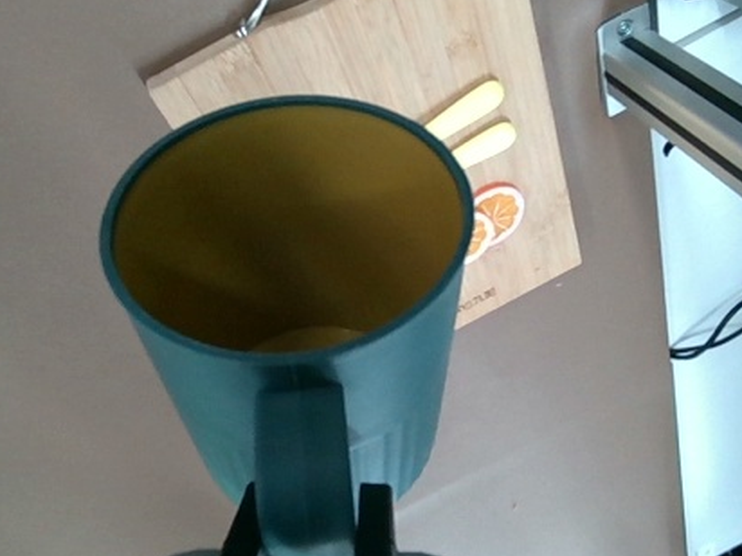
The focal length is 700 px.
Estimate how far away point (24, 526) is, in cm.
64.0
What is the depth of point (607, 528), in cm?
110.1
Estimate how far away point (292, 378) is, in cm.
13.5
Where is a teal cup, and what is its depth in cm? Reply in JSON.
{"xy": [285, 242], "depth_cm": 20.4}
